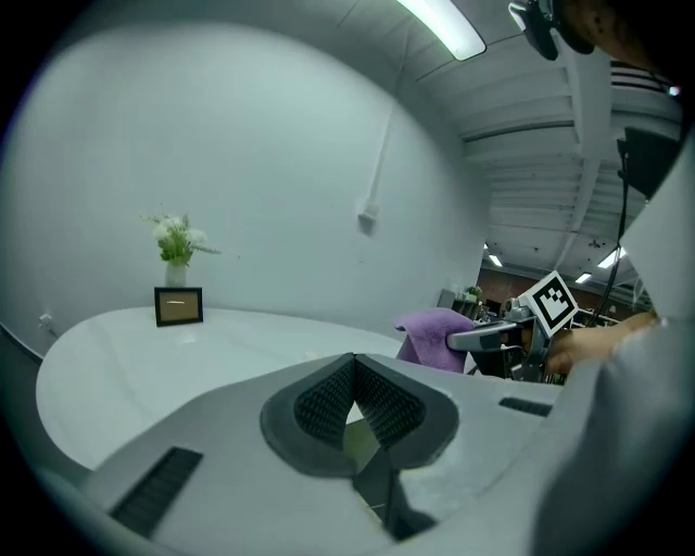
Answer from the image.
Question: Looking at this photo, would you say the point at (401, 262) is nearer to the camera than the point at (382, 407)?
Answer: no

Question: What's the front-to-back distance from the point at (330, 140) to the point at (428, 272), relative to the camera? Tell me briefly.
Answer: Measured from the camera, the point at (428, 272) sits behind the point at (330, 140) by 24.3 inches.

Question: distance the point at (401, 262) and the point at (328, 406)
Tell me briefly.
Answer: Between the point at (401, 262) and the point at (328, 406), the distance is 41.8 inches.

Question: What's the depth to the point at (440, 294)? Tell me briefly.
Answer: The camera is separated from the point at (440, 294) by 57.5 inches.

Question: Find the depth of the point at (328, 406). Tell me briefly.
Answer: The point at (328, 406) lies at roughly 2.9 inches from the camera.

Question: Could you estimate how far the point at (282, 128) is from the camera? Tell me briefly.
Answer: The point at (282, 128) is at a depth of 21.0 inches.

